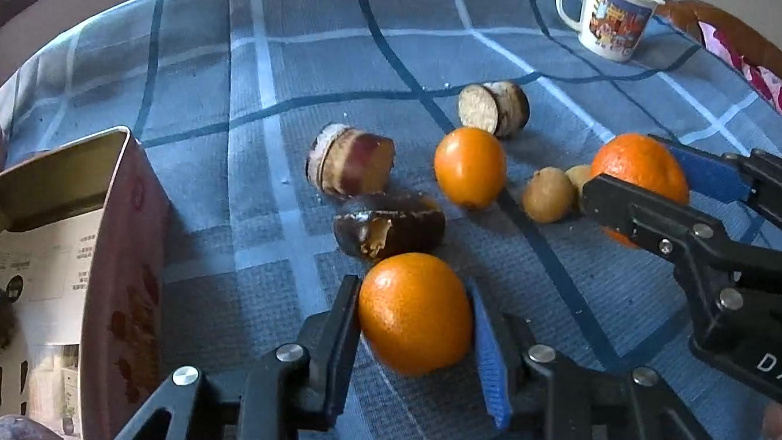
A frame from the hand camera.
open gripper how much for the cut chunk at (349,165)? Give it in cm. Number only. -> 3.9
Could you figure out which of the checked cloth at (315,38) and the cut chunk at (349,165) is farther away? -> checked cloth
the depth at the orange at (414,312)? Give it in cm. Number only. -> 9.6
